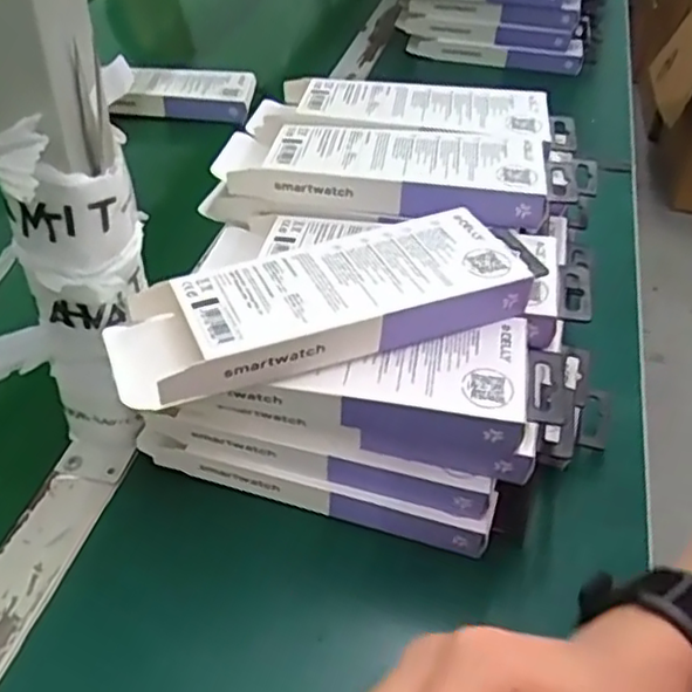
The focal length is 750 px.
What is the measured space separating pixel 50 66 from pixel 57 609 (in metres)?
0.27

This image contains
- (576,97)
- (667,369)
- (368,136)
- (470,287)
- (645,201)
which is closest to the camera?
(470,287)

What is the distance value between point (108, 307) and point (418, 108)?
26.2cm

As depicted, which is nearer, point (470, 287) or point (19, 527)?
point (470, 287)

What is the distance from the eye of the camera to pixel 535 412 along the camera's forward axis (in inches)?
14.40

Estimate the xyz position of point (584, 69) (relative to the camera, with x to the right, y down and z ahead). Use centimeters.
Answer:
(28.2, -32.6, 88.8)

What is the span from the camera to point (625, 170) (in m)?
0.73

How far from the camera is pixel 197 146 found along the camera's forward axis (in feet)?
2.67

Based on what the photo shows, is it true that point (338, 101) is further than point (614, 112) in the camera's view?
No

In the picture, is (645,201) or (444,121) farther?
(645,201)

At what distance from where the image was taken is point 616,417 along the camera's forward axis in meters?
0.48

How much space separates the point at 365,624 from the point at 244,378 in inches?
6.72

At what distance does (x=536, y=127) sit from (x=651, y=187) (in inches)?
67.18

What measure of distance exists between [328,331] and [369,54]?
64.4 cm

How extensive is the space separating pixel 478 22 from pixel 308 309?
654 millimetres

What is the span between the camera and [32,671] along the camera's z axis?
366mm

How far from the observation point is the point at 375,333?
36.3 cm

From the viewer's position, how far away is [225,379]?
341 millimetres

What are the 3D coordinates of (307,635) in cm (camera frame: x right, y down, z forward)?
(-2.1, 16.0, 41.8)

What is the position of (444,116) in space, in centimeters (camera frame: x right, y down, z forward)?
(6.8, -15.9, 52.1)

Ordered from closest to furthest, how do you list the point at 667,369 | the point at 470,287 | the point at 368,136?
the point at 470,287
the point at 368,136
the point at 667,369

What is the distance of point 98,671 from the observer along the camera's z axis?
1.256 ft

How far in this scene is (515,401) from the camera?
1.175ft
